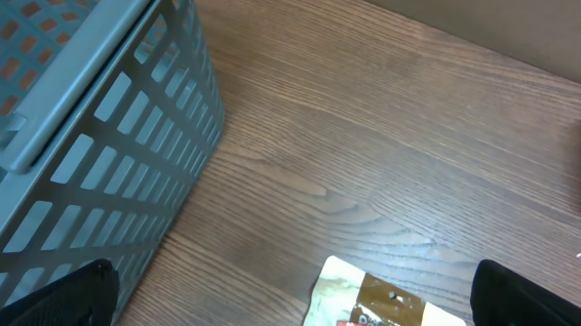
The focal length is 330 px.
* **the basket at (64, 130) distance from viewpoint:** 14.2 cm
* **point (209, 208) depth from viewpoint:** 38.8 cm
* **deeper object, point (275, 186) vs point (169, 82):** Point (275, 186)
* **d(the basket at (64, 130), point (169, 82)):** 9.1 cm
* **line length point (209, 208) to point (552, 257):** 38.6 cm
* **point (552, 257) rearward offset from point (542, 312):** 29.4 cm
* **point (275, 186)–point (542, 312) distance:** 33.1 cm
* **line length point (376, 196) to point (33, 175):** 32.5 cm
